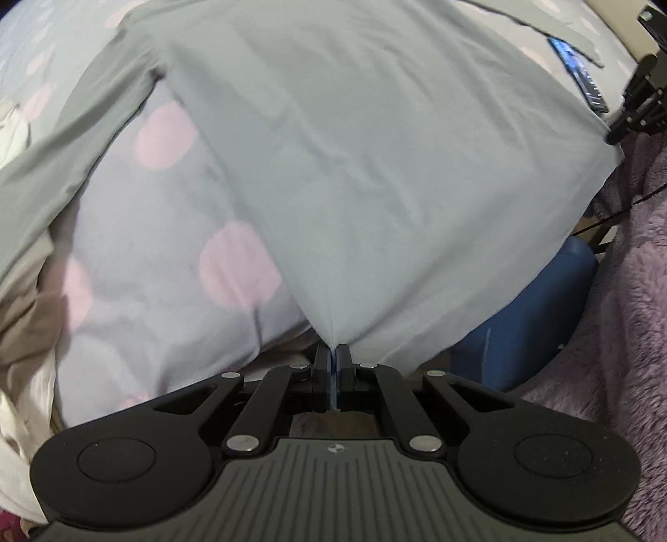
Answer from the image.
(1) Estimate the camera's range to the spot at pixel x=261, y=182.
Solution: 21.7 cm
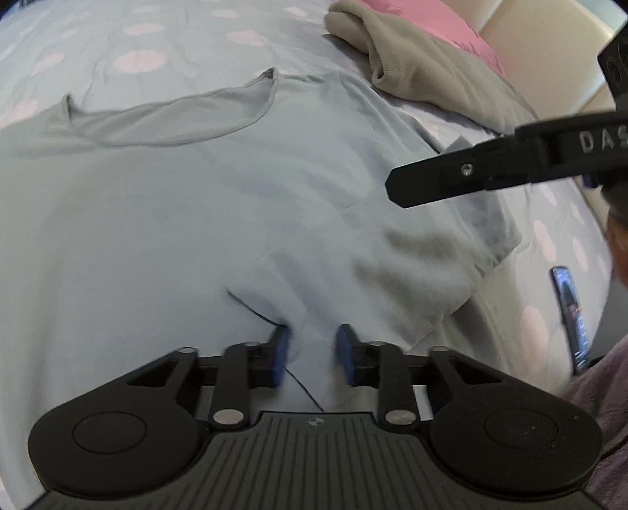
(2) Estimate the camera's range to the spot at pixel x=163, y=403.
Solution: 5.9 cm
